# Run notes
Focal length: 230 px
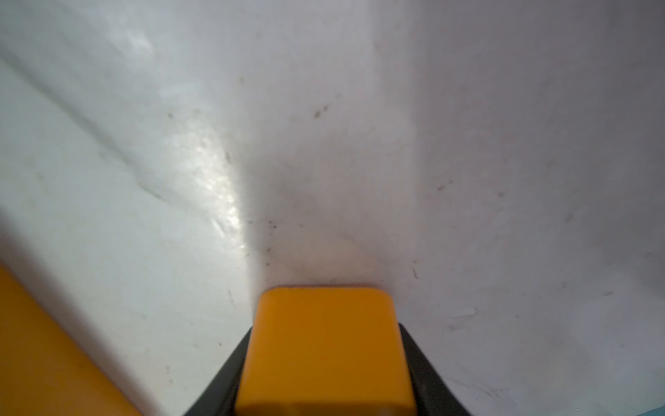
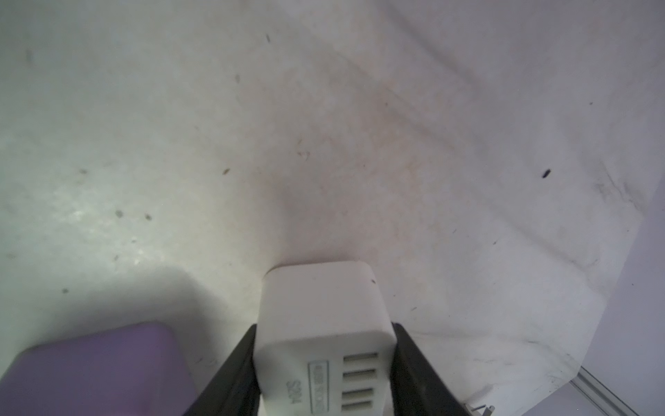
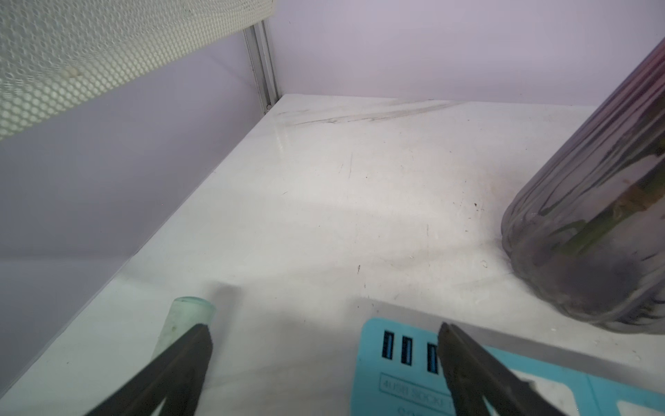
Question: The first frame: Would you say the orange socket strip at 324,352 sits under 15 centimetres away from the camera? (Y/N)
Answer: Y.

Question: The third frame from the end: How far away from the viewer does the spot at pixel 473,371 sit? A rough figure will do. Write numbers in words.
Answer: Thirteen centimetres.

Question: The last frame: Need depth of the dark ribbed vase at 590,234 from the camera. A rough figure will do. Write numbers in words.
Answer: Twelve centimetres.

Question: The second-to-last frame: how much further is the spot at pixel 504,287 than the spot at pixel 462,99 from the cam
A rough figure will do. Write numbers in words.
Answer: Nine centimetres.

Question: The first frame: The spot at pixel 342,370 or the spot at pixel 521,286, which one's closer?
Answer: The spot at pixel 342,370.

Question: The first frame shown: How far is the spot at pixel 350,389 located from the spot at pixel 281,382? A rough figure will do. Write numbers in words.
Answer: Two centimetres.

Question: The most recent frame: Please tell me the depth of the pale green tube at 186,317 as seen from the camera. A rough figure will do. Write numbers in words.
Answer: Fourteen centimetres.

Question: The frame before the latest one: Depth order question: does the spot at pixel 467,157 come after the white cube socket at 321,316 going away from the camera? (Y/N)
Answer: Y.

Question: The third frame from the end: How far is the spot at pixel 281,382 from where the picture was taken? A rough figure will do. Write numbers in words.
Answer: Six centimetres.

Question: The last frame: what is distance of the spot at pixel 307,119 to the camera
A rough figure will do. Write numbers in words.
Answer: Thirty-eight centimetres.

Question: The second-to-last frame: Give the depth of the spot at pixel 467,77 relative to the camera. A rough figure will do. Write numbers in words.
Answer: Nine centimetres.

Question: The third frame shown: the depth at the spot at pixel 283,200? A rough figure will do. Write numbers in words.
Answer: Twenty-five centimetres.

